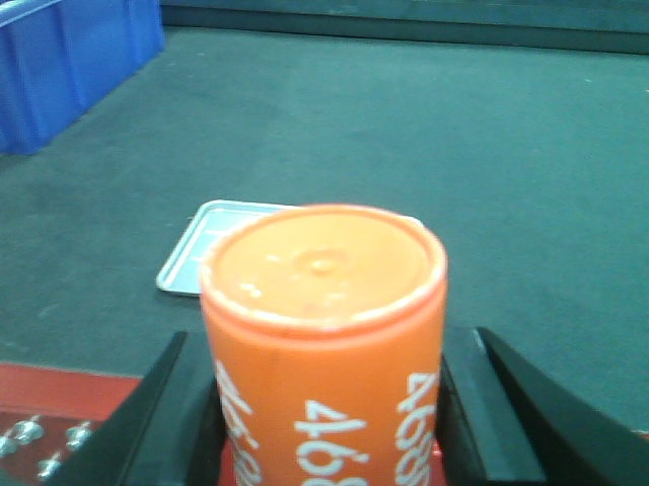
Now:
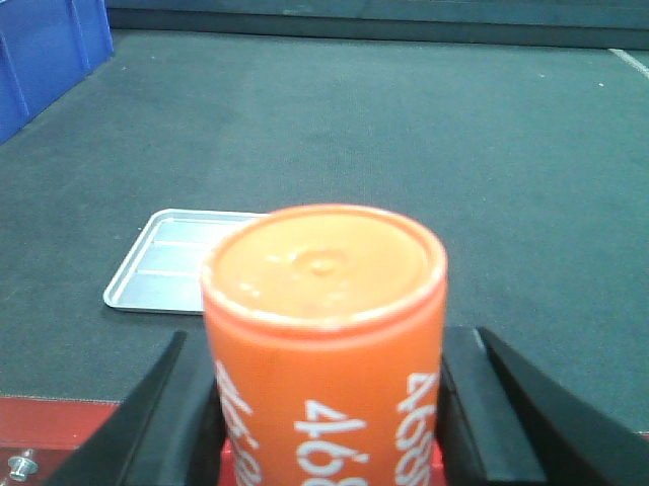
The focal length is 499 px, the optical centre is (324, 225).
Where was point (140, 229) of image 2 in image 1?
[190, 218]
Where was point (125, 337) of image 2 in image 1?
[177, 319]
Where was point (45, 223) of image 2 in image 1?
[101, 209]
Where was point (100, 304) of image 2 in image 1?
[154, 287]
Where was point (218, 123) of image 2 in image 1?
[263, 119]
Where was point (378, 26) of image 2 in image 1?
[422, 27]
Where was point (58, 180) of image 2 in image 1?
[112, 169]
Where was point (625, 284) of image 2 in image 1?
out of view
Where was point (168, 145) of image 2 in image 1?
[216, 139]
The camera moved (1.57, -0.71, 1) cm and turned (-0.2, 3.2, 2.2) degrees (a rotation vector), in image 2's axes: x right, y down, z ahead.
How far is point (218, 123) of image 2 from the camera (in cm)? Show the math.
Match in image 1: (263, 119)
Lens distortion: small
Corrected for the turn = (263, 119) rotated by (0.2, -3.2, -2.2) degrees = (230, 119)
Shift in x = 230 - 218 = 12 px
Pixels from centre = 230 - 324 = -94 px
Depth = (focal length * move right - pixels from centre * move ahead) / shift = (499 * 1.57 - (-94) * 1) / 12 = (783.43 - (-94)) / 12 = 877.43 / 12 = 73.1 cm
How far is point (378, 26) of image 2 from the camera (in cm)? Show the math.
Match in image 1: (422, 27)
Lens distortion: small
Corrected for the turn = (422, 27) rotated by (0.2, -3.2, -2.2) degrees = (386, 24)
Shift in x = 386 - 378 = 8 px, too small to triangulate
Estimated depth: about 103.6 cm
